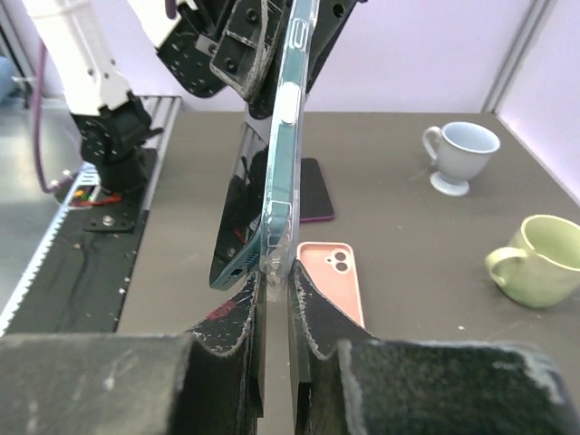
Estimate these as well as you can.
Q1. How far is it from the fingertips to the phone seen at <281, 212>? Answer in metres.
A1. about 0.041 metres

